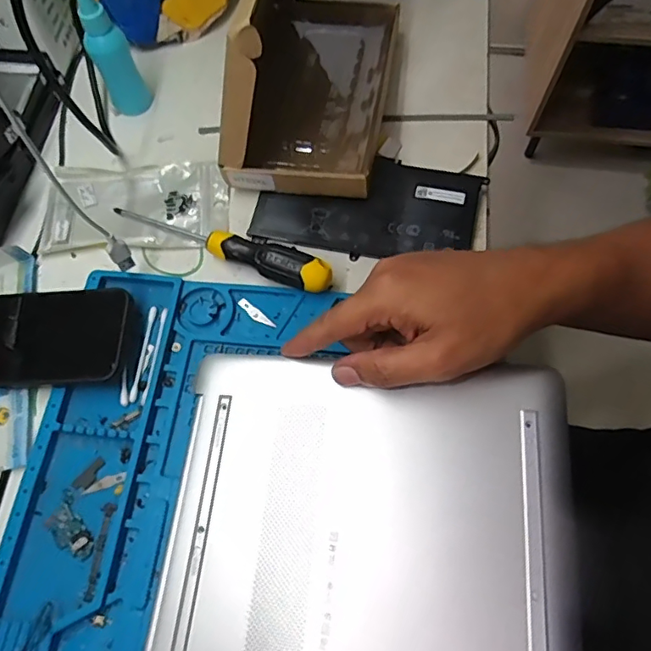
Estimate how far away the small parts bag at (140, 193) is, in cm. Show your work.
Endpoints: (46, 210), (229, 203)
Actual size ≈ 16.0 cm
Apparent size = sqrt((229 - 46)^2 + (210 - 203)^2) = 183 px
Focal length ≈ 530 px
Depth = focal length * actual size / apparent size = 530 * 16.0 / 183 = 46.3 cm
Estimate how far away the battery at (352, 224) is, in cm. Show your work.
Endpoints: (258, 195), (474, 238)
Actual size ≈ 18.4 cm
Apparent size = sqrt((474 - 258)^2 + (238 - 195)^2) = 220 px
Depth = focal length * actual size / apparent size = 530 * 18.4 / 220 = 44.3 cm
